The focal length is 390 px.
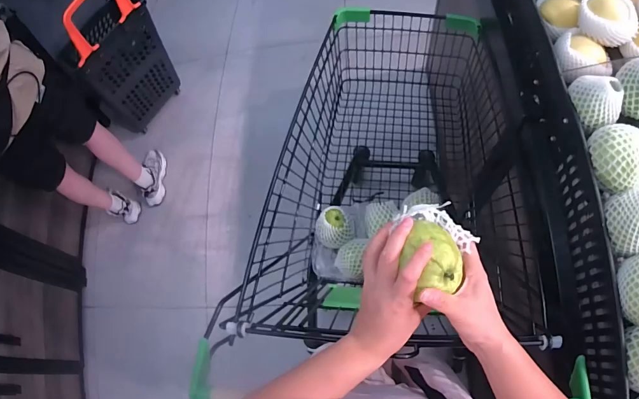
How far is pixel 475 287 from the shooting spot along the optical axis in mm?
390

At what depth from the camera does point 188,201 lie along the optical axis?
161.7 centimetres

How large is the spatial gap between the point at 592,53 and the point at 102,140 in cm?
149.1

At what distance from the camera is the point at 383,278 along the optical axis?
1.275ft

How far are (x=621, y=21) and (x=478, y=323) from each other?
520 millimetres

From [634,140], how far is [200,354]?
0.653m

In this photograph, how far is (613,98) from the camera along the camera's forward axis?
427 mm

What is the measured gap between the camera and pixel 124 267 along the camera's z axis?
1574 mm

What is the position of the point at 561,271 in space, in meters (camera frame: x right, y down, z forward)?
(0.361, 0.112, 0.505)

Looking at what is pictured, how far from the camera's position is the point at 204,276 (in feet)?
4.973

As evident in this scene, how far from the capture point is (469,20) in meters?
0.799

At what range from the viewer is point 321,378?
0.391 meters

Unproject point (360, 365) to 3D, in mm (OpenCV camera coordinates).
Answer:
(38, 179, 396)

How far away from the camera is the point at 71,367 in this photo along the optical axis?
4.433 ft

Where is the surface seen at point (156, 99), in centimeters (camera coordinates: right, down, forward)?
(-77.8, -45.6, 168.3)
